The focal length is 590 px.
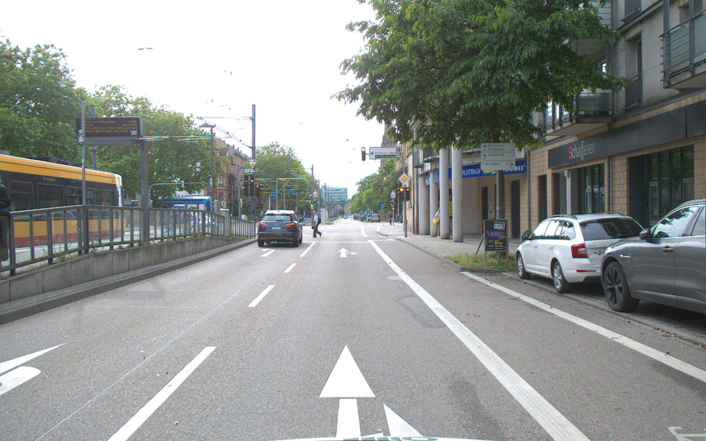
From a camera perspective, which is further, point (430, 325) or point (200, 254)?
point (200, 254)

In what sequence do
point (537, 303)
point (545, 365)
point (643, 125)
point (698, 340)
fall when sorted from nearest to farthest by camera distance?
point (545, 365)
point (698, 340)
point (537, 303)
point (643, 125)

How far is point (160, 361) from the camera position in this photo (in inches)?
242

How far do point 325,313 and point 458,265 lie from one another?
916 centimetres

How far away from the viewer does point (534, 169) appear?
28.4 meters

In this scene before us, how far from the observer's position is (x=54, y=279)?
10.3 m

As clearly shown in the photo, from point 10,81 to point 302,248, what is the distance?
132ft

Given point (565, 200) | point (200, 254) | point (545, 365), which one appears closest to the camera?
point (545, 365)

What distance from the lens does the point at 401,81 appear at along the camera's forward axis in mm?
15703

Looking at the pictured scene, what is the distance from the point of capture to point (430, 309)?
9408mm

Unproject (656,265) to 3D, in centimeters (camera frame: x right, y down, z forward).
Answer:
(418, 64, 833)

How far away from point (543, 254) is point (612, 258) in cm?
306

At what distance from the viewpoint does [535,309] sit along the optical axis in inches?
382

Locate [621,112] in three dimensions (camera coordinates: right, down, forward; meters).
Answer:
(8.73, -3.30, 19.70)

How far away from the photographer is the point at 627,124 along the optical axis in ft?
61.3

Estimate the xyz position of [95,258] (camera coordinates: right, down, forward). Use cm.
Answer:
(-533, 81, 1202)

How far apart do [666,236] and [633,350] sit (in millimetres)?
2281

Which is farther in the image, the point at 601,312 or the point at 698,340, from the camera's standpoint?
the point at 601,312

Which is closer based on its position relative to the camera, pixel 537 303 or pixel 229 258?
pixel 537 303

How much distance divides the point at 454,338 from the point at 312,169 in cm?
7180

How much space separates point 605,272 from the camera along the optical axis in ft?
32.7

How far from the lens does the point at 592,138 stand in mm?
21433

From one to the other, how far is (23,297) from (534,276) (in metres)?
10.8
